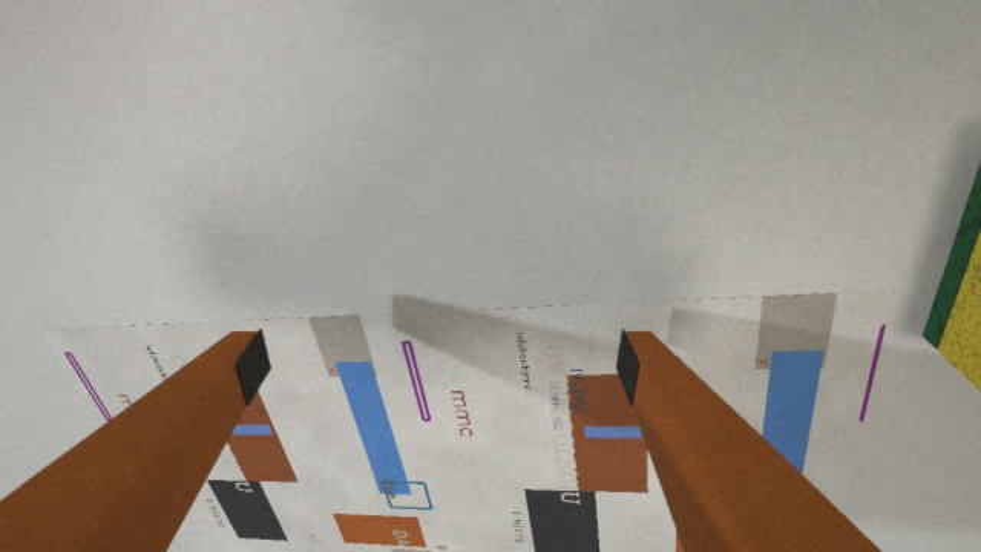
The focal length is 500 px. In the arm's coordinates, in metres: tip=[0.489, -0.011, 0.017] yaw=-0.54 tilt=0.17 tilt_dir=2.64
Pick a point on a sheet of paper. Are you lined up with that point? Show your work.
Sheet of paper: at (489, 417)
Spot straight below the gripper: (466, 294)
Gap right in the picture ≈ 0.008 m
Gap up in the picture ≈ -0.050 m
Picture right, in the arm's axes = (cos(yaw), sin(yaw)) = (cos(-0.54), sin(-0.54)) = (0.858, -0.514)
Picture up, in the arm's axes = (-sin(yaw), cos(yaw)) = (0.514, 0.858)
Move = gap right * picture right + gap up * picture up = 0.008 * (0.858, -0.514) + (-0.050) * (0.514, 0.858) = (-0.019, -0.047) m
New position = tip + move = (0.489, -0.011) + (-0.019, -0.047) = (0.470, -0.058) m
Length of the move = sqrt((-0.019)^2 + (-0.047)^2) = 0.051 m
Lined up (within 0.02 m)? 0.051 >= 0.02, so no
